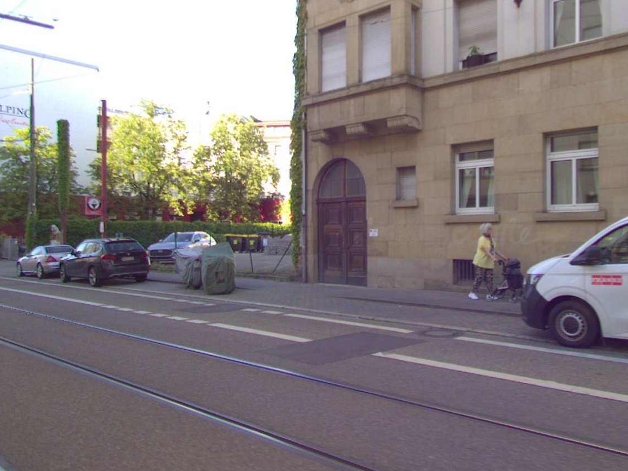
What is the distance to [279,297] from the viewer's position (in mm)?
13953

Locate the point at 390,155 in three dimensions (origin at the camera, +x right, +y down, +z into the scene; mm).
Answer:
(2114, -2110, 14938)

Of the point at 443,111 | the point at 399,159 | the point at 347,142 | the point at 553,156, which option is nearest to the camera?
the point at 553,156

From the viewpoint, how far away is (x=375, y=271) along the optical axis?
1536cm

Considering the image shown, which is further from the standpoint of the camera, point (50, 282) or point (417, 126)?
point (50, 282)

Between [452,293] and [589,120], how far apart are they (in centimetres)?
488

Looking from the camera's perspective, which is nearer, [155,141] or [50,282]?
[50,282]

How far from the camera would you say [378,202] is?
50.1ft

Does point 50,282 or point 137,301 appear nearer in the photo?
point 137,301

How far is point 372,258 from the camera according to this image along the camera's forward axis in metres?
15.4

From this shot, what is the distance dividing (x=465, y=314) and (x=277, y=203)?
46.8m

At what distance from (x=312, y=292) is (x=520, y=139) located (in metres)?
6.50

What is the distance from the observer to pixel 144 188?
50.4 metres

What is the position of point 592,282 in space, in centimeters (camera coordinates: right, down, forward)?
(387, 64, 745)

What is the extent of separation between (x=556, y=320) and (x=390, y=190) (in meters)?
7.62

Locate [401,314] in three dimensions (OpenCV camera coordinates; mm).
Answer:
(1728, 1507, 10823)

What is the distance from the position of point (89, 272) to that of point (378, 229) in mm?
9968

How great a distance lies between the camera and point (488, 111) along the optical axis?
42.1ft

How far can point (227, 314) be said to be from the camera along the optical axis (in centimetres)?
1158

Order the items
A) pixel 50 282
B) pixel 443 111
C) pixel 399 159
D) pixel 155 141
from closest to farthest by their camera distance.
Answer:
pixel 443 111 < pixel 399 159 < pixel 50 282 < pixel 155 141

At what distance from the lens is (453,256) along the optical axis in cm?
1359

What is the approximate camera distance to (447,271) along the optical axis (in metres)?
13.7

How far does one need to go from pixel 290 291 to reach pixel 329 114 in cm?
491
